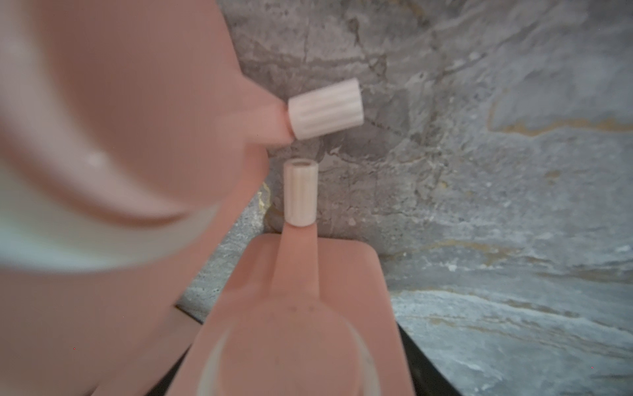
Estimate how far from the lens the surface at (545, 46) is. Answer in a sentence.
From where the picture was taken, the surface at (545, 46) is about 6.3 cm away.

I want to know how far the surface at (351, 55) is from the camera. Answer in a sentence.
The distance between the lens and the surface at (351, 55) is 7.1 cm.

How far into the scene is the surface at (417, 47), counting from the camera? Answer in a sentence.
Looking through the camera, the surface at (417, 47) is about 6.7 cm away.

